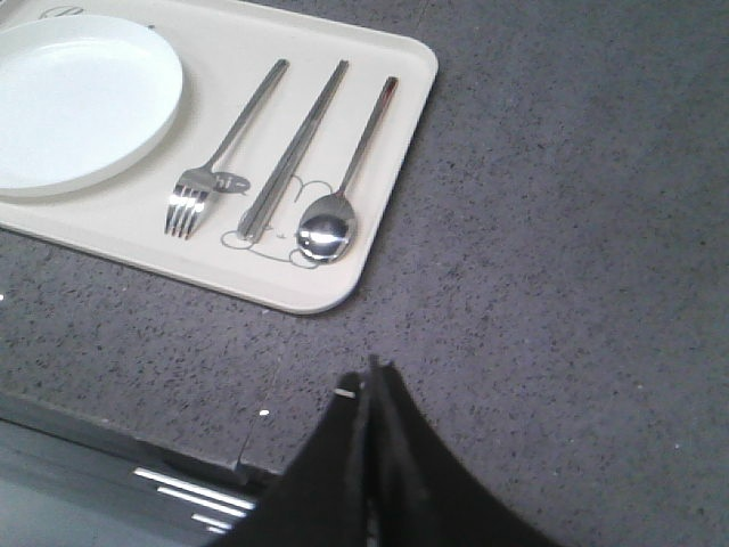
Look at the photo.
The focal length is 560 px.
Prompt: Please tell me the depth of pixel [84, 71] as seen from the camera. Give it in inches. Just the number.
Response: 18

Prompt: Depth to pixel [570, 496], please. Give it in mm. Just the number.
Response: 284

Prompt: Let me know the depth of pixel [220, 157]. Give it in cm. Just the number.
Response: 41

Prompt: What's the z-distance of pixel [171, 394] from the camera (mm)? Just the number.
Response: 310

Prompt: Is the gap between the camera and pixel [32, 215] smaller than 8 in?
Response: no

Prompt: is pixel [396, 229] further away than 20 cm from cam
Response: yes

